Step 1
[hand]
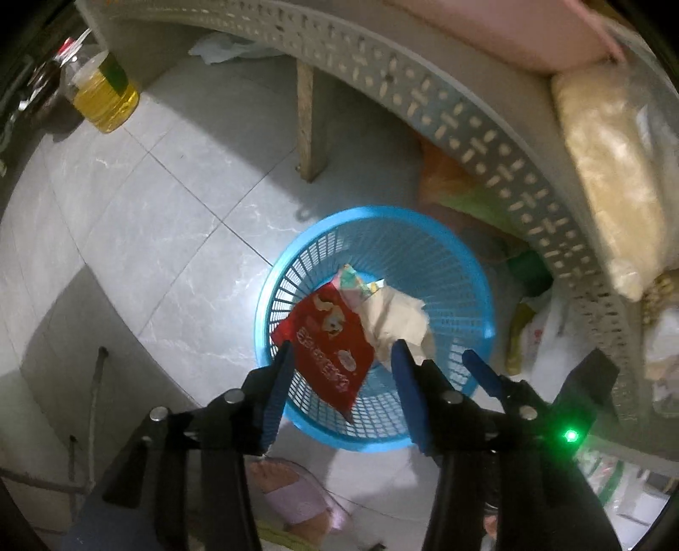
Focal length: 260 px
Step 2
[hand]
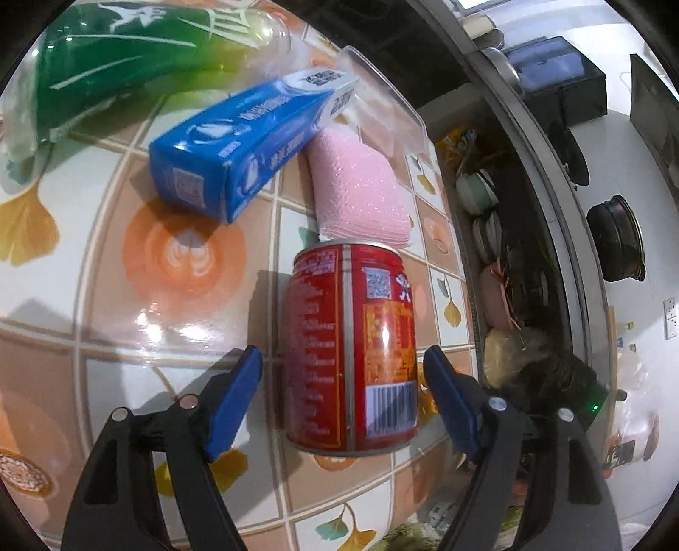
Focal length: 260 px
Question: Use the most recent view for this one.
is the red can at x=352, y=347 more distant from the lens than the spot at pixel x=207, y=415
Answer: yes

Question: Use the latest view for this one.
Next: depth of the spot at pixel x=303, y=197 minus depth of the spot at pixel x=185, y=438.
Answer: About 12.1 cm further away.

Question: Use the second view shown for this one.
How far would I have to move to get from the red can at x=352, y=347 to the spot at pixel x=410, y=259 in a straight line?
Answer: Looks like 19.3 cm.

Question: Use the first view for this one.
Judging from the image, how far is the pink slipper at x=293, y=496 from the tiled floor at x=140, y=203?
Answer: It comes to 66.5 cm.

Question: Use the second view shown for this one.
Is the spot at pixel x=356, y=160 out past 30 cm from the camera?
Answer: no

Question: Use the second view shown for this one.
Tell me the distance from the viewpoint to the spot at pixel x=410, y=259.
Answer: Estimated at 26.4 cm.

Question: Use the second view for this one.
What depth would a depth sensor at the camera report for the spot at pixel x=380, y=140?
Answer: Estimated at 29.2 cm.

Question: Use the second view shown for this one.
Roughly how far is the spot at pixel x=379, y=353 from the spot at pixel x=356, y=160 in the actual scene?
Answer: Roughly 14.8 cm in a straight line.

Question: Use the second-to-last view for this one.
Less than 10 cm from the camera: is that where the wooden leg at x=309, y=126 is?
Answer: no

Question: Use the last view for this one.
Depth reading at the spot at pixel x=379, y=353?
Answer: The camera is 9.2 cm from the spot at pixel x=379, y=353.

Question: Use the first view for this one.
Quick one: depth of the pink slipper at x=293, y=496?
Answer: Roughly 37.4 cm.

